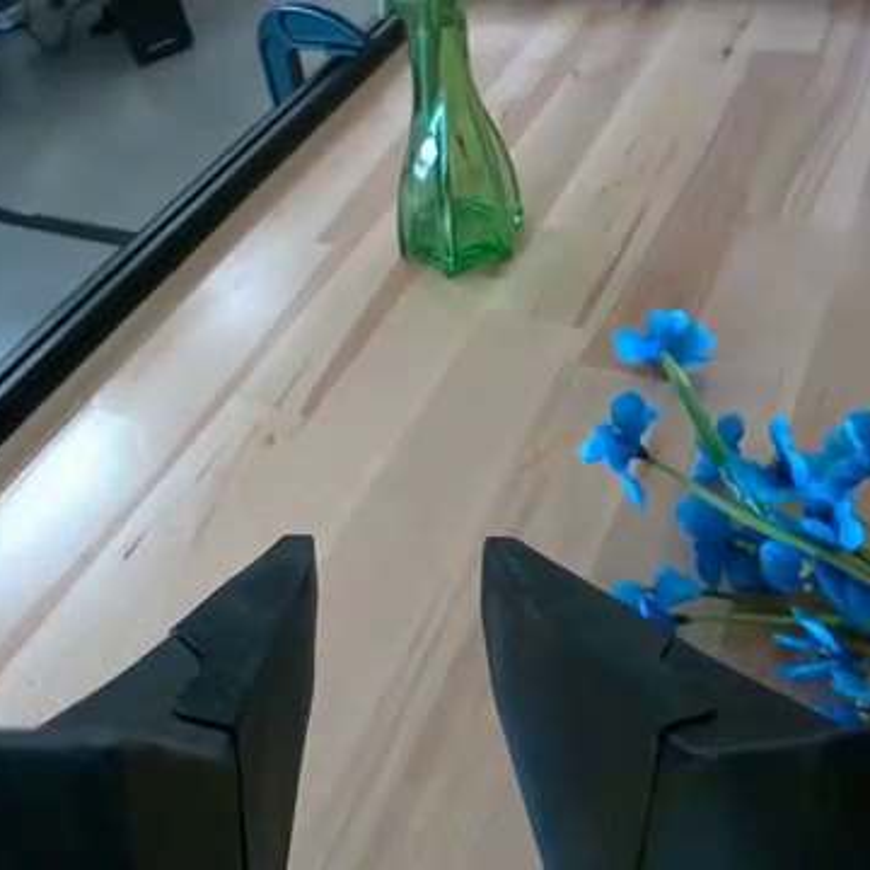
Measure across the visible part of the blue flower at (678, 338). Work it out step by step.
True span: about 3.9 cm
Endpoints: (615, 338), (714, 338)
Span in the image = 714 - 615 = 99 px
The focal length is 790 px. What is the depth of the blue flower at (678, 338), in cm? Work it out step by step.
Distance = focal length * true span / span in the image = 790 * 3.9 / 99 = 31.1 cm
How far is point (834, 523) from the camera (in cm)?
22.5
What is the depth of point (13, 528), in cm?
35.2
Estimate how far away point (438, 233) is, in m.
0.390
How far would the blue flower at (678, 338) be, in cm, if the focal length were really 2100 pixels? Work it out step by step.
Distance = focal length * true span / span in the image = 2100 * 3.9 / 99 = 82.7 cm
